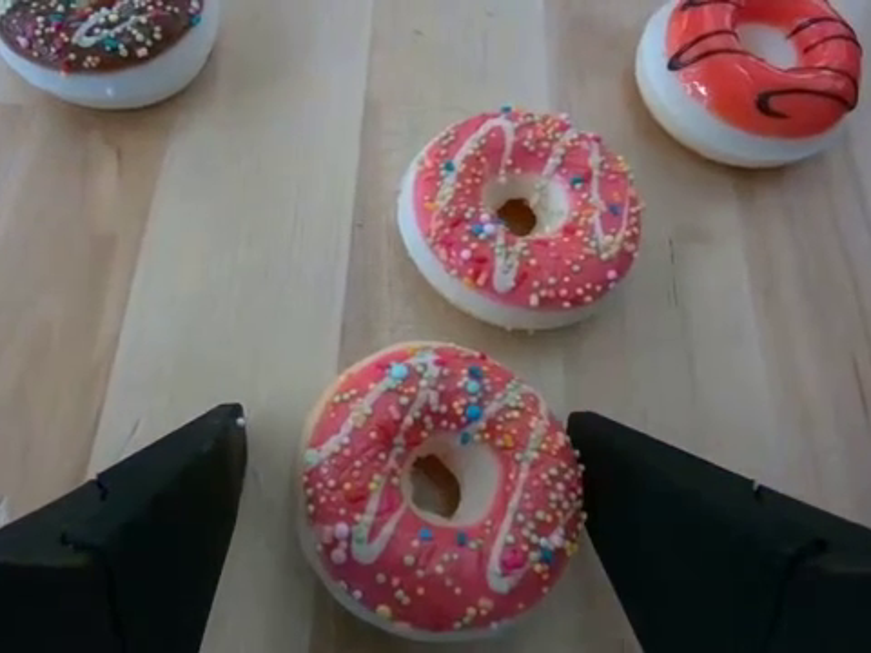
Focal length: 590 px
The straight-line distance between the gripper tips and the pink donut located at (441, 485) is 0.01 m.
